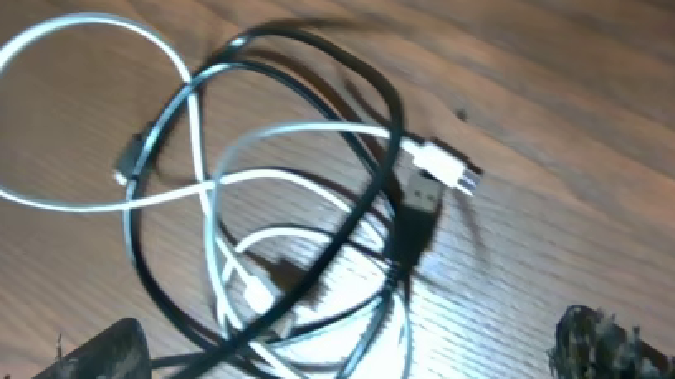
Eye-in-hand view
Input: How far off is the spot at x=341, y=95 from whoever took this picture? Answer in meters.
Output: It's 0.21 m away.
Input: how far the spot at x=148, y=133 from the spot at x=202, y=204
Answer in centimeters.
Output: 4 cm or so.
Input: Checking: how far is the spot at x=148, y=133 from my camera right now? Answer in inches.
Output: Roughly 10 in.
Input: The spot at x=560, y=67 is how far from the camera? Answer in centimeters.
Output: Somewhere near 18 cm.
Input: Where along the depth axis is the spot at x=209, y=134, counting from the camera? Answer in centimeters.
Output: The depth is 24 cm.
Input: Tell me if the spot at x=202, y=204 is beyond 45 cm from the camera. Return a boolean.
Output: false
